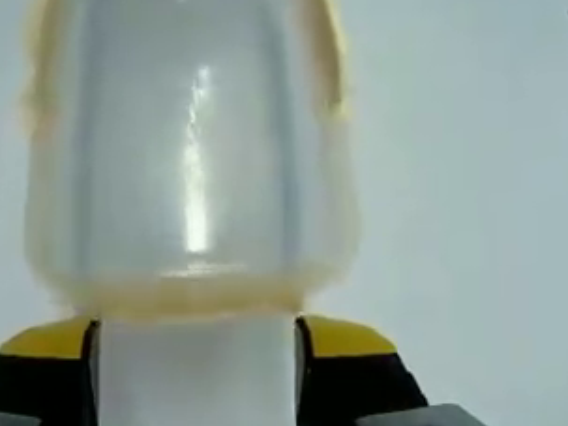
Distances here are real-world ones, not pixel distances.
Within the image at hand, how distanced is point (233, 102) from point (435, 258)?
14.5cm

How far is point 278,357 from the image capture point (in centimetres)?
19.0

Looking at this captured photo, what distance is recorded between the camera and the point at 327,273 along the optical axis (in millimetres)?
201

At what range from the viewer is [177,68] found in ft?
0.65

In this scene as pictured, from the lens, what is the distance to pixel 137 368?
174mm

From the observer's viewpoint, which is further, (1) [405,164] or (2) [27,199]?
(1) [405,164]

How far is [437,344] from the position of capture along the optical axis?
210 mm

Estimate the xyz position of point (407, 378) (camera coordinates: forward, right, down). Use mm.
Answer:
(82, 30, 38)

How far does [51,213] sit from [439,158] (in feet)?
0.72

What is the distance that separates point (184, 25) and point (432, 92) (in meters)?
0.16

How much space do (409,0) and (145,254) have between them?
0.796ft

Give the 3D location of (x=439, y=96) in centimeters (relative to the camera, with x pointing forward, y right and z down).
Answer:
(23.6, 10.4, -6.9)

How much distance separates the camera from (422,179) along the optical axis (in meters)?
0.22

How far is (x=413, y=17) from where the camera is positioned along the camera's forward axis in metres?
0.24

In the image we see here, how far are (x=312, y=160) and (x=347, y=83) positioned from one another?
0.176ft

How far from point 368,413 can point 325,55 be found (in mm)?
200

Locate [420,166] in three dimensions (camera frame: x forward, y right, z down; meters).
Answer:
(0.224, 0.082, -0.024)

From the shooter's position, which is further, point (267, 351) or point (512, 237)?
point (512, 237)

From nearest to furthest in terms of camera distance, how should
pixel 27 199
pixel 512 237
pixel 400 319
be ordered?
pixel 27 199 → pixel 400 319 → pixel 512 237

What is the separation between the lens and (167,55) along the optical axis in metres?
0.20

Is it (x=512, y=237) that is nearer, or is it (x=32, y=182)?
(x=32, y=182)

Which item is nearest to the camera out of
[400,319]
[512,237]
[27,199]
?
[27,199]

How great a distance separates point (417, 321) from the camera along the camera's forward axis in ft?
0.69
